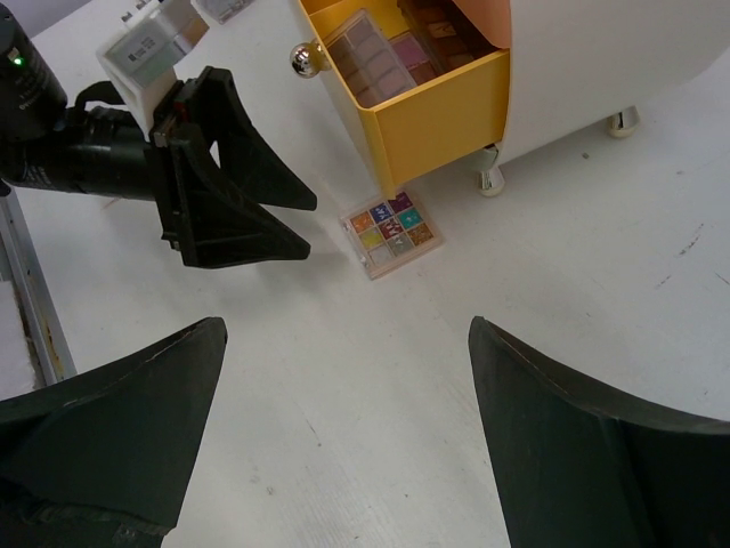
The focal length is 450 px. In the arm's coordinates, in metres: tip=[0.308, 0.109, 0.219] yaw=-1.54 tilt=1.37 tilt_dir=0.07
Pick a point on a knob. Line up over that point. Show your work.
Knob: at (308, 57)
Going straight down, the gripper lands at: (407, 429)
Offset right in the picture ≈ -0.045 m
Offset up in the picture ≈ 0.220 m
Picture right, in the arm's axes = (cos(yaw), sin(yaw)) = (cos(-1.54), sin(-1.54)) = (0.031, -1.000)
Picture up, in the arm's axes = (-sin(yaw), cos(yaw)) = (1.000, 0.031)
Move = offset right × picture right + offset up × picture up = -0.045 × (0.031, -1.000) + 0.220 × (1.000, 0.031) = (0.219, 0.052) m
New position = tip + move = (0.308, 0.109) + (0.219, 0.052) = (0.527, 0.161) m
Distance to move = √(0.219² + 0.052²) = 0.225 m
Lined up before the move (within 0.02 m)? 0.225 ≥ 0.02, so no
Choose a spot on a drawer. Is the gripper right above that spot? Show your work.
Drawer: at (449, 117)
Going straight down, the gripper lands at: (407, 429)
Offset right in the picture ≈ 0.045 m
Offset up in the picture ≈ 0.147 m
Picture right, in the arm's axes = (cos(yaw), sin(yaw)) = (cos(-1.54), sin(-1.54)) = (0.031, -1.000)
Picture up, in the arm's axes = (-sin(yaw), cos(yaw)) = (1.000, 0.031)
Move = offset right × picture right + offset up × picture up = 0.045 × (0.031, -1.000) + 0.147 × (1.000, 0.031) = (0.148, -0.040) m
New position = tip + move = (0.308, 0.109) + (0.148, -0.040) = (0.456, 0.069) m
Distance to move = √(0.148² + (-0.040)²) = 0.153 m
Lined up (within 0.02 m)? 0.153 ≥ 0.02, so no
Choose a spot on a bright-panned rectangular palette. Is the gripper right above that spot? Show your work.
Bright-panned rectangular palette: at (391, 233)
Going straight down, the gripper lands at: (407, 429)
Offset right in the picture ≈ -0.008 m
Offset up in the picture ≈ 0.164 m
Picture right, in the arm's axes = (cos(yaw), sin(yaw)) = (cos(-1.54), sin(-1.54)) = (0.031, -1.000)
Picture up, in the arm's axes = (-sin(yaw), cos(yaw)) = (1.000, 0.031)
Move = offset right × picture right + offset up × picture up = -0.008 × (0.031, -1.000) + 0.164 × (1.000, 0.031) = (0.164, 0.013) m
New position = tip + move = (0.308, 0.109) + (0.164, 0.013) = (0.472, 0.122) m
Distance to move = √(0.164² + 0.013²) = 0.165 m
Lined up (within 0.02 m)? 0.165 ≥ 0.02, so no
